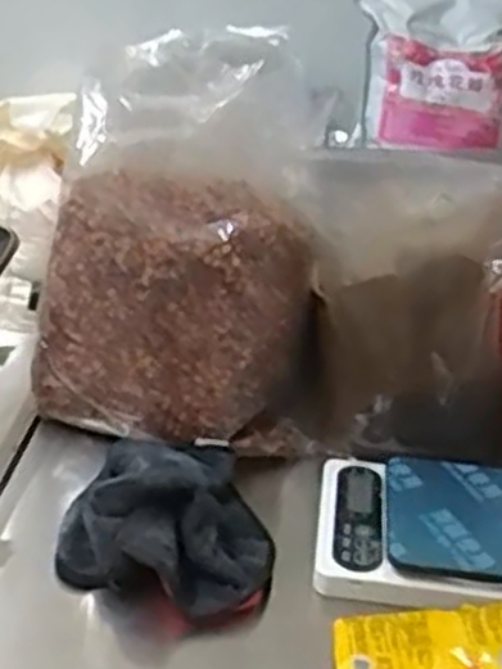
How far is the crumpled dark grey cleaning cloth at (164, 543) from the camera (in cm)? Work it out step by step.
Endpoints: (55, 548), (275, 548)
Physical size ≈ 15.4 cm
Apparent size = 275 - 55 = 220 px
Focal length ≈ 960 px
Distance = focal length × physical size / apparent size = 960 × 15.4 / 220 = 67.2 cm
